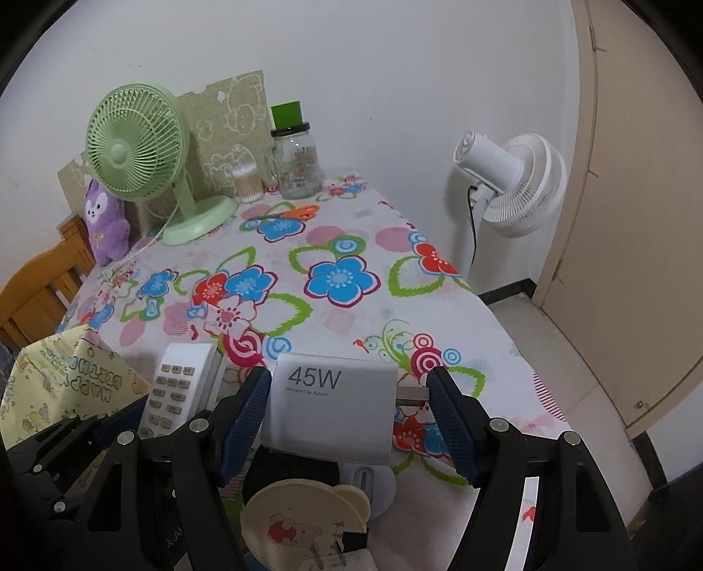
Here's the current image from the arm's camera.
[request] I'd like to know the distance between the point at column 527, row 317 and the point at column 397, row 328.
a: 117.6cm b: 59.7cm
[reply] a: 117.6cm
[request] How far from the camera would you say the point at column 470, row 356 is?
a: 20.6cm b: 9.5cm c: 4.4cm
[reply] a: 20.6cm
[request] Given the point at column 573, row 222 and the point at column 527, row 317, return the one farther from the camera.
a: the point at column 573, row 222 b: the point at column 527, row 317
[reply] b: the point at column 527, row 317
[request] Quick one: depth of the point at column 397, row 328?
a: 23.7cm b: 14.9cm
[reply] a: 23.7cm
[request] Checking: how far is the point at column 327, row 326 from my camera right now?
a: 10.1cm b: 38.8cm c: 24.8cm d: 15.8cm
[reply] c: 24.8cm
